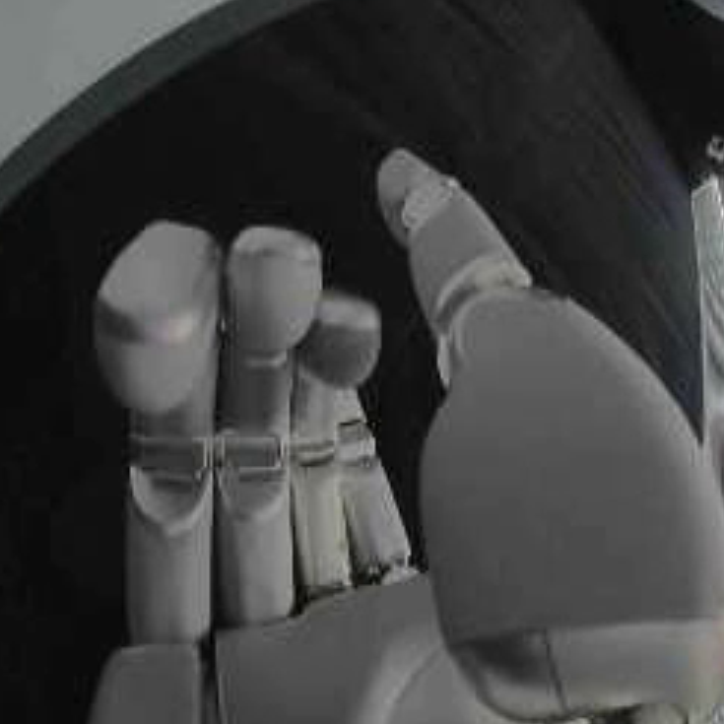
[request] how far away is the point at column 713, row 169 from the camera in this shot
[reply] approximately 1.913 meters
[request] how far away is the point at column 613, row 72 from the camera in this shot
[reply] approximately 1.765 meters
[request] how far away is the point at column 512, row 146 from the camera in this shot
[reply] approximately 1.114 meters
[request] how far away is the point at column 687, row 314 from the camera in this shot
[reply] approximately 1.526 meters
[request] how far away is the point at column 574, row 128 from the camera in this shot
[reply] approximately 1.339 meters
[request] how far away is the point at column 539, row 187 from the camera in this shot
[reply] approximately 1.133 meters
